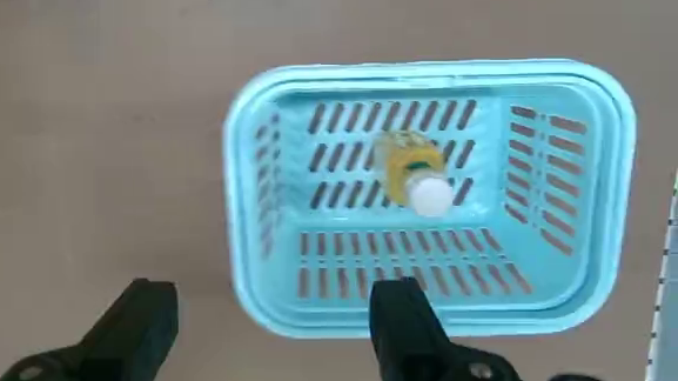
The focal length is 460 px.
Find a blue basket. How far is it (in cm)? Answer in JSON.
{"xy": [535, 134], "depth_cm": 46.2}
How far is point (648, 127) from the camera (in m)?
0.535
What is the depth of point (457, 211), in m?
0.557
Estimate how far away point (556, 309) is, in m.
0.400
